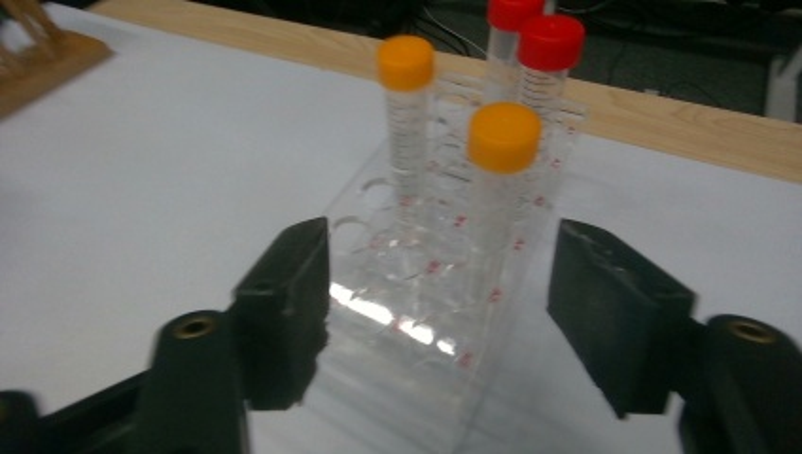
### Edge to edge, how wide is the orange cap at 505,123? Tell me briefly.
Around 0.8 inches across.

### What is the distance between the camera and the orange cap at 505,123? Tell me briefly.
4.6 inches.

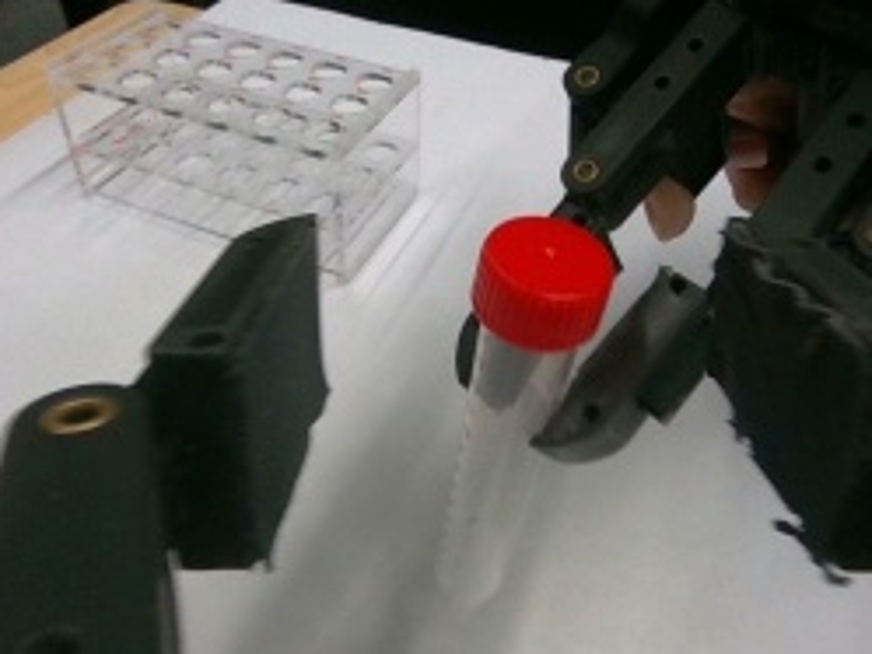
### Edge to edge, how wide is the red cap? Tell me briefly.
Around 0.8 inches across.

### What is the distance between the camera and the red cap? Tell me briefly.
4.5 inches.

